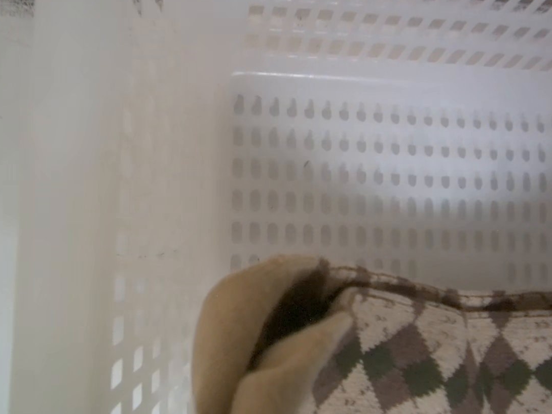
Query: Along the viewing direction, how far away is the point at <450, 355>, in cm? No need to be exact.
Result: about 14 centimeters
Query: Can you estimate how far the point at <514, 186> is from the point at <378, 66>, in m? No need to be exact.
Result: about 0.10 meters
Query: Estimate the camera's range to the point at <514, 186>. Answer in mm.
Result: about 212 millimeters
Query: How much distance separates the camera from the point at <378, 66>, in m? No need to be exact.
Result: about 0.20 meters
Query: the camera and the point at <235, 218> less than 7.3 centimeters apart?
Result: no
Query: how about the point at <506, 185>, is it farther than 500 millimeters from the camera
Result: no
